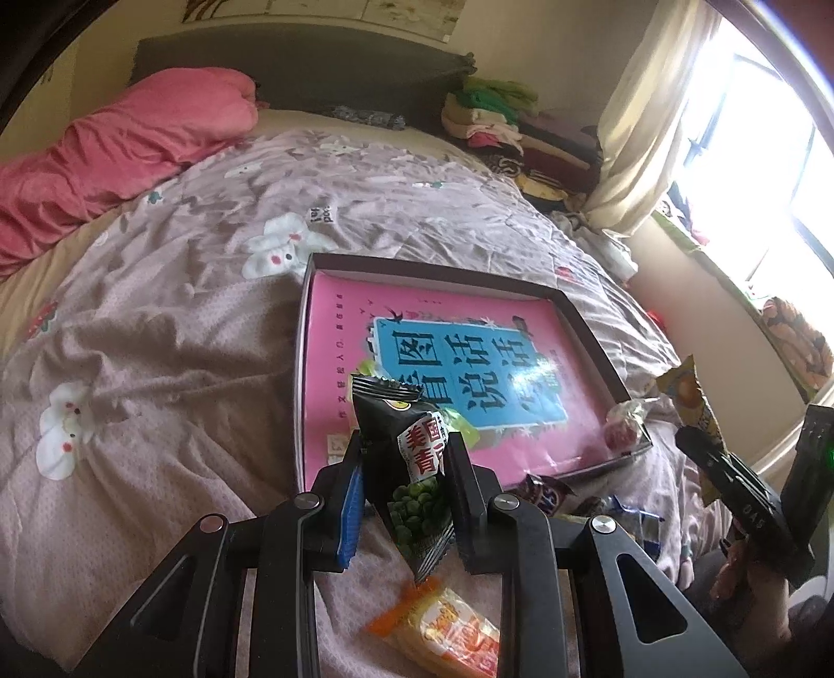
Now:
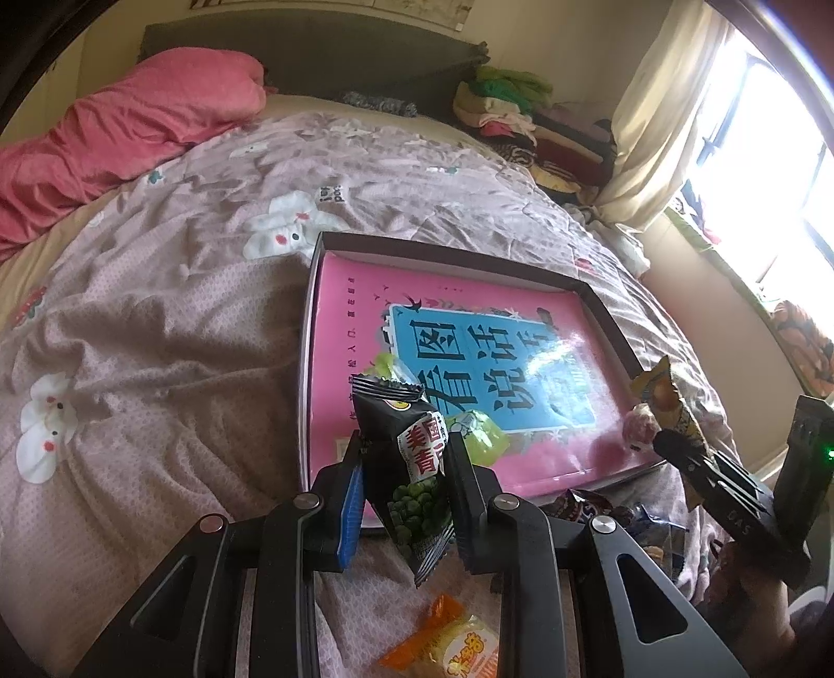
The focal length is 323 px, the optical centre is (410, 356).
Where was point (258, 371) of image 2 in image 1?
[258, 377]
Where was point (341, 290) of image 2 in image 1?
[330, 305]
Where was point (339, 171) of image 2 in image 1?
[328, 190]
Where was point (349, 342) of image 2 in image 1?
[338, 351]
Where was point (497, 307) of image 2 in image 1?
[474, 317]
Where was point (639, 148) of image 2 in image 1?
[625, 152]
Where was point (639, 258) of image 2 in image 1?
[626, 263]
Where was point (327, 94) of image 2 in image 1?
[317, 109]
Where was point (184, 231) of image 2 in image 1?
[186, 252]
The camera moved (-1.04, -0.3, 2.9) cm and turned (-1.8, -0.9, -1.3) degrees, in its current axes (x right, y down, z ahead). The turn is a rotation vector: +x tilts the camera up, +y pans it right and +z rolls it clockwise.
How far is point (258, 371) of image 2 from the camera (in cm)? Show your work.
In image 1: (258, 377)
Lens distortion: too large to triangulate
Depth by eye ≈ 16.8 cm
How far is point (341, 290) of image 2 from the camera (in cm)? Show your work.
In image 1: (330, 305)
Lens distortion: small
With the camera's turn undone = (330, 305) rotated by (1.8, 0.9, 1.3) degrees = (336, 293)
Parallax in x = 336 - 341 = -5 px, too small to triangulate
Depth by eye ≈ 24.5 cm
